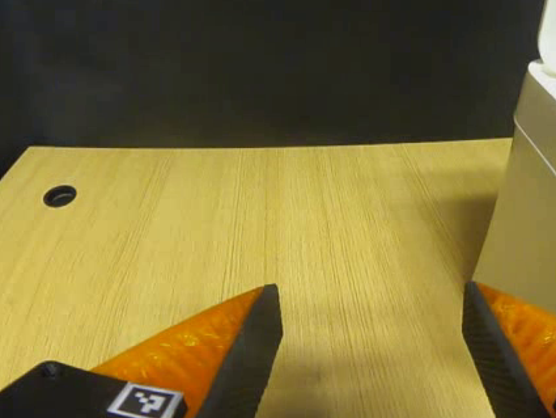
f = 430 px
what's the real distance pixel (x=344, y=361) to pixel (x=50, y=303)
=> 33.7 centimetres
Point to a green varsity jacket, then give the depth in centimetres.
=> No green varsity jacket in view
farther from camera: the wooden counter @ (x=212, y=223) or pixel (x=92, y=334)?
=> The wooden counter @ (x=212, y=223)
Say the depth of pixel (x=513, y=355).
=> 10.0 centimetres
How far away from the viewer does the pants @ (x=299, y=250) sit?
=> Can't see any pants
